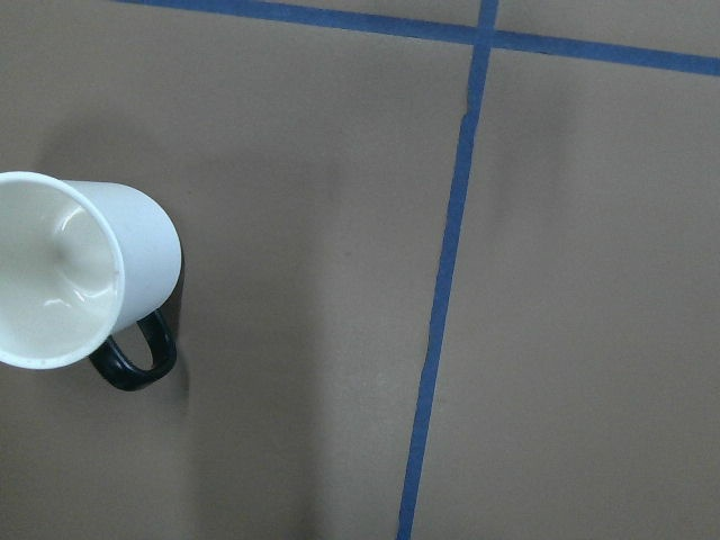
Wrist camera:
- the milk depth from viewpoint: Not in view
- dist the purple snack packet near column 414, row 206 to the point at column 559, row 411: Purple snack packet not found
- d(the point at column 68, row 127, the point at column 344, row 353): 219 mm
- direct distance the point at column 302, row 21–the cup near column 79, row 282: 201 mm
